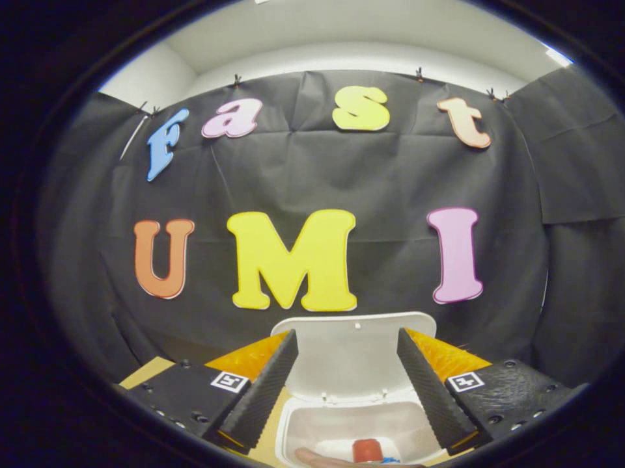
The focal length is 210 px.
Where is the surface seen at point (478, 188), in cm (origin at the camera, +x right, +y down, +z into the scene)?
(51.2, -17.2, 48.2)

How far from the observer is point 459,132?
50.4 centimetres

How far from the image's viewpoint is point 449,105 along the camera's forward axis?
0.509 meters

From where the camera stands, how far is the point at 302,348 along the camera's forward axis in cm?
20.5

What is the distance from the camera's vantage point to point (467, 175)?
1.628 ft

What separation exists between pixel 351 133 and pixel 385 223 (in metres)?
0.345

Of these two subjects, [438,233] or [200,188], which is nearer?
[438,233]

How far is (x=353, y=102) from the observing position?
0.580m

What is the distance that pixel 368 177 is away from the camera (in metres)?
0.562

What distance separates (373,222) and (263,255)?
31.7cm

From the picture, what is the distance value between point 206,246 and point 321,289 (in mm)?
373

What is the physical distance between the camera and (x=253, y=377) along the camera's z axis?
0.251ft

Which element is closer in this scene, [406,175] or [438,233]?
[438,233]

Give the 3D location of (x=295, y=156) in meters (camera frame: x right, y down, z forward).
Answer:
(-0.058, -0.266, 0.589)

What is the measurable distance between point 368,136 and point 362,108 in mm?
142

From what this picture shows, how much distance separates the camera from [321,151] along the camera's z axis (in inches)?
22.99

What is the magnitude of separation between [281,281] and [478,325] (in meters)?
0.652

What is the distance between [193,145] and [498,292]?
3.987ft

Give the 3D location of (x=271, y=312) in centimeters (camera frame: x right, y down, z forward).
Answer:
(-12.6, 25.2, 54.7)

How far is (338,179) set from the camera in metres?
0.570
